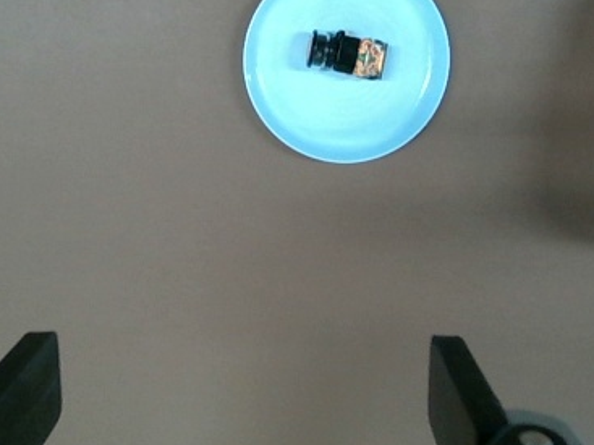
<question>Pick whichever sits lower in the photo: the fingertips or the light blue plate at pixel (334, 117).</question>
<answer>The fingertips</answer>
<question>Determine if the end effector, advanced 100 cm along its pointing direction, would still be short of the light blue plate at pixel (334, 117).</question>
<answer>Nope</answer>
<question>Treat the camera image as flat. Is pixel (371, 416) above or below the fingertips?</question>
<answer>Below</answer>
